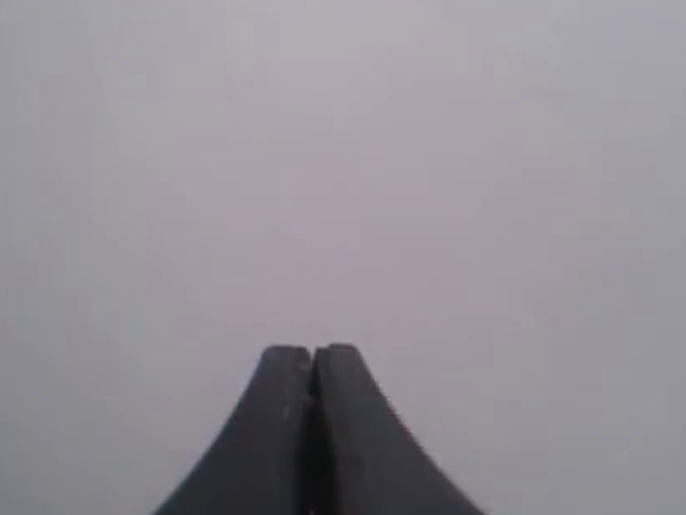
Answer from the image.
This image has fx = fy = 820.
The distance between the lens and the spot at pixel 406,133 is 46.5 cm.
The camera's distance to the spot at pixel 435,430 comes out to 48.6 cm.
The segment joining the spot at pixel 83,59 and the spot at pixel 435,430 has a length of 29.0 cm.
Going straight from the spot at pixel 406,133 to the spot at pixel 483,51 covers 6.3 cm.
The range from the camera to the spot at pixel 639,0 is 46.4 cm.
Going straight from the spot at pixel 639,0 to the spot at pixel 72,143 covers 33.0 cm.
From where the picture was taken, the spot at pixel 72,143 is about 45.9 cm away.
